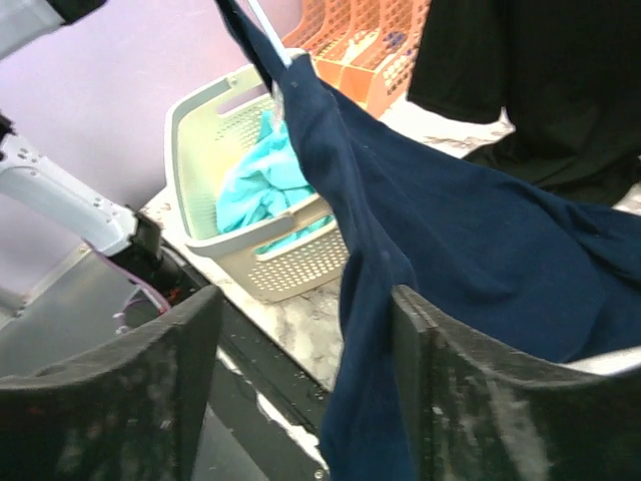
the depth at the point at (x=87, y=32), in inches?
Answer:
27.4 inches
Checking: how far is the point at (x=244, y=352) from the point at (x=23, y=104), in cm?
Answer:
57.9 centimetres
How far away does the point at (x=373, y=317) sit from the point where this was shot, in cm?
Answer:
14.0 centimetres
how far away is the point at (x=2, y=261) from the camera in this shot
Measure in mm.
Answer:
766 millimetres
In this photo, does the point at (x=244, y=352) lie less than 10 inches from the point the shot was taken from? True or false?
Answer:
false
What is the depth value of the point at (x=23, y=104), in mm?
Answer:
679 millimetres
